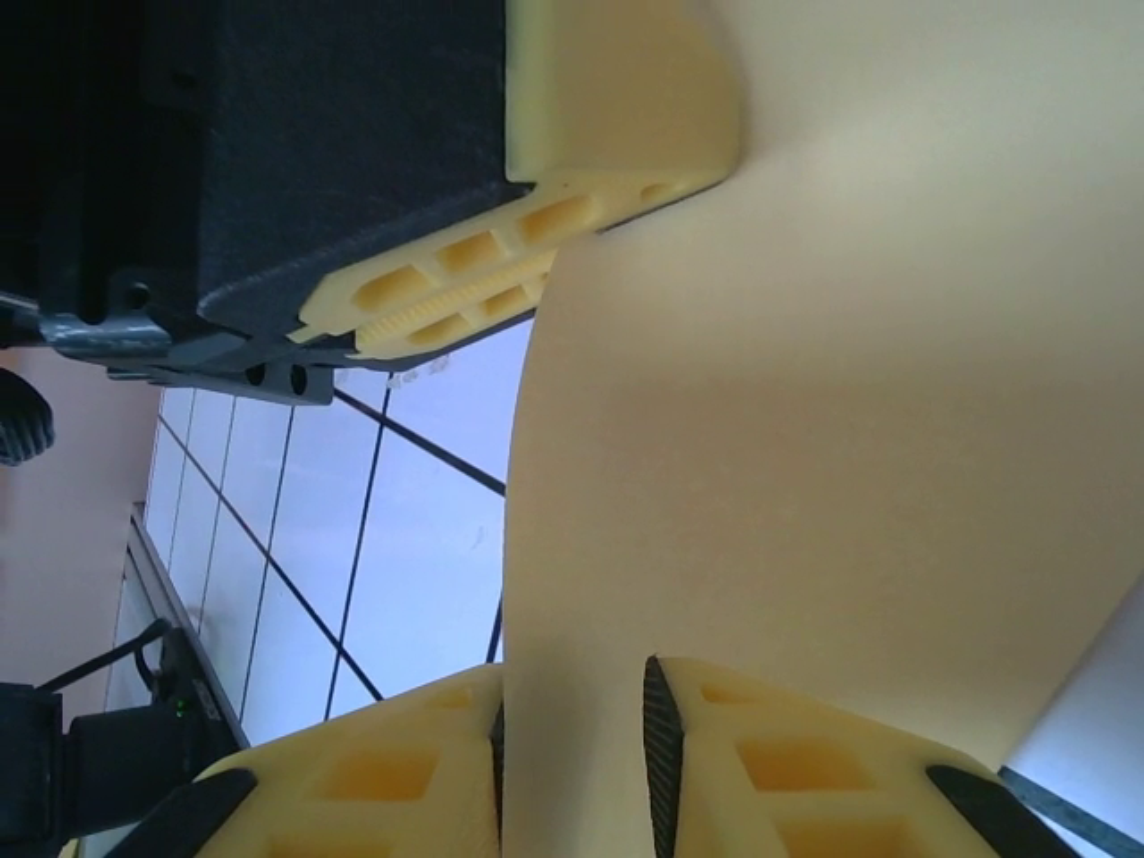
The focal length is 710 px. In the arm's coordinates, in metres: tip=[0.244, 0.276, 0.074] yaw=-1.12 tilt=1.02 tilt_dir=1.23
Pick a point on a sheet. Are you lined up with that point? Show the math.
Sheet: pixel (805, 449)
Where the gripper would land if lowered straight down: (828, 655)
Gap right in the picture ≈ 0.000 m
Gap up in the picture ≈ 0.039 m
Picture right, in the arm's axes = (cos(yaw), sin(yaw)) = (cos(-1.12), sin(-1.12)) = (0.436, -0.900)
Picture up, in the arm's axes = (-sin(yaw), cos(yaw)) = (0.900, 0.436)
Move = gap right · picture right + gap up · picture up = 0.000 · (0.436, -0.900) + 0.039 · (0.900, 0.436) = (0.035, 0.017) m
Target = tip + move = (0.244, 0.276) + (0.035, 0.017) = (0.279, 0.293) m
Distance to move = √(0.035² + 0.017²) = 0.039 m
Lined up (within 0.02 m)? 0.039 ≥ 0.02, so no
